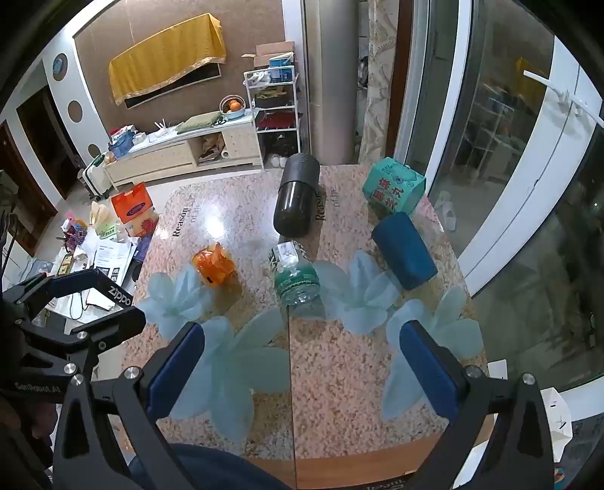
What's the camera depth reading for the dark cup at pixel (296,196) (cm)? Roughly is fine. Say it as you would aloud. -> Forty centimetres.
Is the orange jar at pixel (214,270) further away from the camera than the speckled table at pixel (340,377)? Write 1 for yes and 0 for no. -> 1
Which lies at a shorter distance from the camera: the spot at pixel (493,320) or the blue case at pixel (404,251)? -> The blue case at pixel (404,251).
